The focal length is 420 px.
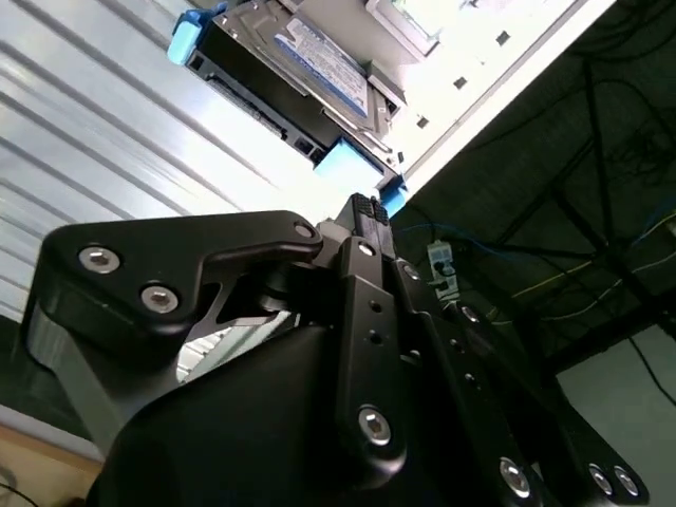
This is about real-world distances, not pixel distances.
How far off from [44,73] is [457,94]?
1.054 ft

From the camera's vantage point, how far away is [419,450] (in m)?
0.07

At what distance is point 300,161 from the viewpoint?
0.36 meters

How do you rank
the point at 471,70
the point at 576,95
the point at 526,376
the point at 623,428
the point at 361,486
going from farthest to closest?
the point at 623,428 → the point at 576,95 → the point at 471,70 → the point at 526,376 → the point at 361,486

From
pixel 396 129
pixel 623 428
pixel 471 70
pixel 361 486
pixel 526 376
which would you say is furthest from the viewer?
pixel 623 428

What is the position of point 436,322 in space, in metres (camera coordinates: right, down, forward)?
(0.024, 0.017, 0.101)

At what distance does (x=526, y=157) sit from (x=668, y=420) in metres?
0.80

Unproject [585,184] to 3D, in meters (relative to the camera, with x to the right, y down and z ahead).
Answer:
(0.733, -0.197, 1.219)

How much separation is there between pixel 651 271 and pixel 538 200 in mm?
540

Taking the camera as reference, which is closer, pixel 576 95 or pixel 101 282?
pixel 101 282

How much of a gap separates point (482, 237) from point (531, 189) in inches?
8.21

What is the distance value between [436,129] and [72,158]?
31.3 centimetres

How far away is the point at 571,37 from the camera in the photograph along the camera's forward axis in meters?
0.29

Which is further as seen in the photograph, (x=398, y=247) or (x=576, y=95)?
(x=398, y=247)

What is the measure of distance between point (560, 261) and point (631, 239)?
0.735 ft

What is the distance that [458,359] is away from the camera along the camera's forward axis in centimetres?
9.1

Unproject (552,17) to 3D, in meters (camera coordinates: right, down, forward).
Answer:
(0.152, -0.164, 0.289)

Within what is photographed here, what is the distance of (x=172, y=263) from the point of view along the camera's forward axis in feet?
0.26

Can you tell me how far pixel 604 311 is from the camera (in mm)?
1502

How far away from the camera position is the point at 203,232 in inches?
3.62

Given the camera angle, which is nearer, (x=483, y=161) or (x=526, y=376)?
(x=526, y=376)

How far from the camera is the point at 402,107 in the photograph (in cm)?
28.3

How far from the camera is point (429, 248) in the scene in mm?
1389
